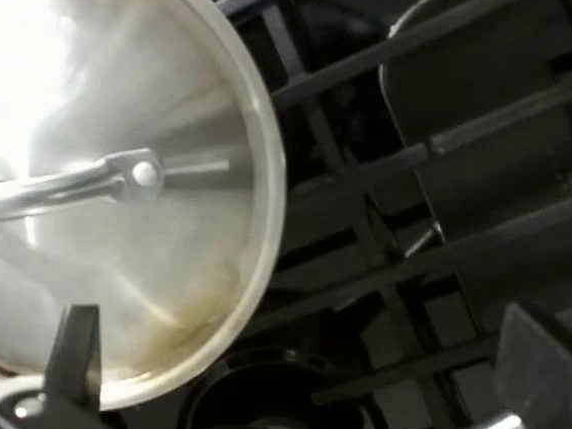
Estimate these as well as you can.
- depth to the spot at (x=200, y=202): 10.9 inches
- the spot at (x=470, y=8) distance to camera: 14.0 inches
- d_depth(the spot at (x=163, y=428), the spot at (x=479, y=310)): 2.5 inches
- the spot at (x=223, y=239) depth: 11.0 inches
- the spot at (x=493, y=220) camera depth: 15.8 inches
- the spot at (x=200, y=202) ↔ the spot at (x=493, y=220) distance: 7.3 inches
- the spot at (x=486, y=67) distance to camera: 15.7 inches
